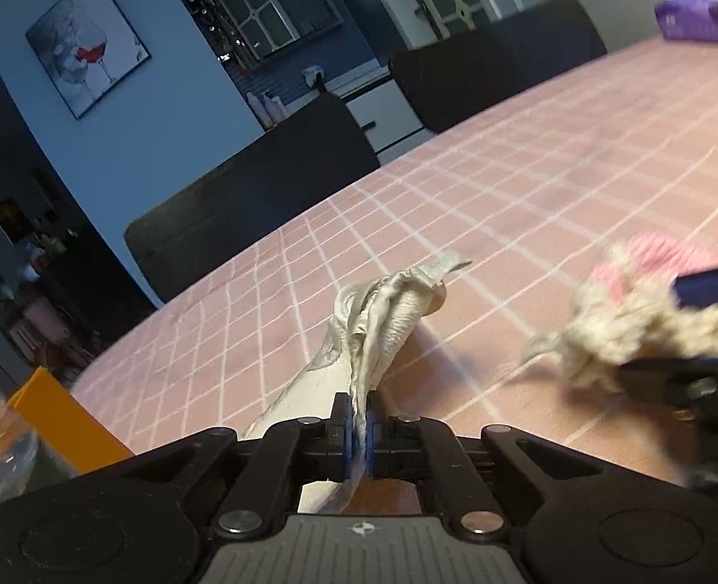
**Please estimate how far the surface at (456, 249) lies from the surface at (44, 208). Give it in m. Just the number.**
4.03

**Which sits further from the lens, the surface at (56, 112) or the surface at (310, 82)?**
surface at (310, 82)

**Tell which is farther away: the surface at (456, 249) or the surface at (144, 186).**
surface at (144, 186)

